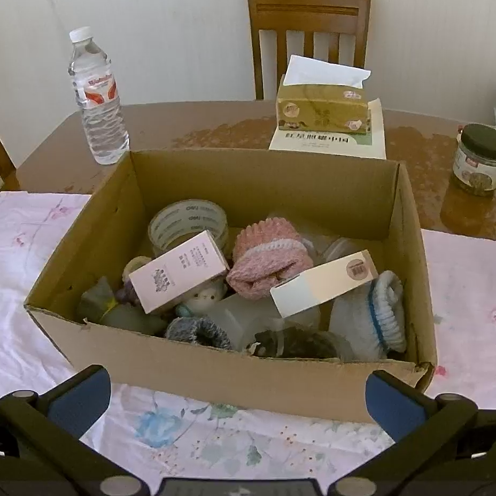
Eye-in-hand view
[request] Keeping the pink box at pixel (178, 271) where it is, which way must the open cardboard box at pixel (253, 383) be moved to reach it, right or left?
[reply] Left.
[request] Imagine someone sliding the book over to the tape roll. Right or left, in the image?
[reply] Left.
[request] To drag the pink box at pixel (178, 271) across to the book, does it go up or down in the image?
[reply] Up.
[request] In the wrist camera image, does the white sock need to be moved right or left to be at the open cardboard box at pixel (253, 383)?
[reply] Left.
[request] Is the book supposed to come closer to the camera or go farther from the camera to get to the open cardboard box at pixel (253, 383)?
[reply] Closer.
